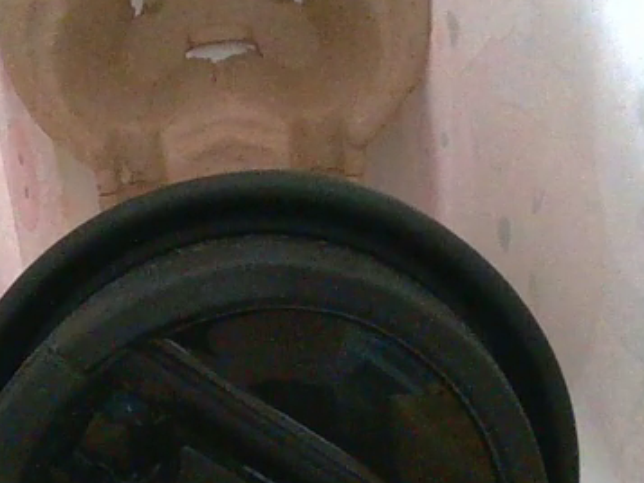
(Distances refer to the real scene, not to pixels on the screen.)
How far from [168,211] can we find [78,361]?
23 mm

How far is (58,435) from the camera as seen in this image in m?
0.08

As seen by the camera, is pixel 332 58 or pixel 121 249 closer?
pixel 121 249

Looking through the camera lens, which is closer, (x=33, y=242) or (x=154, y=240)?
(x=154, y=240)

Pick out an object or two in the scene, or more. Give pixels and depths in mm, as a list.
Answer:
- brown cardboard carrier [206, 13]: 188 mm
- takeout coffee [260, 464]: 81 mm

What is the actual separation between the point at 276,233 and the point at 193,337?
0.02 meters

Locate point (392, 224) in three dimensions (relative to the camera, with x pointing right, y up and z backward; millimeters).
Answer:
(9, 2, -95)

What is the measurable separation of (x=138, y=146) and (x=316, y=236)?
99 mm

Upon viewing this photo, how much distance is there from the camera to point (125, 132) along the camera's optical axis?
0.18 meters

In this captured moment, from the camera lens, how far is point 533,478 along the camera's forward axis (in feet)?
0.28

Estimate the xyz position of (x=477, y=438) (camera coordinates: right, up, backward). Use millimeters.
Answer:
(18, -23, -84)

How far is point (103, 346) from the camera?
7.8 cm

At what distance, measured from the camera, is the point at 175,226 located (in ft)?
0.30

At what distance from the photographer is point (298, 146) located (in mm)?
183

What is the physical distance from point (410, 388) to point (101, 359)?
1.42 inches

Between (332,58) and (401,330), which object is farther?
(332,58)

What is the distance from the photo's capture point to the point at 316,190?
93 mm

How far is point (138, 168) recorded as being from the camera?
0.586 ft
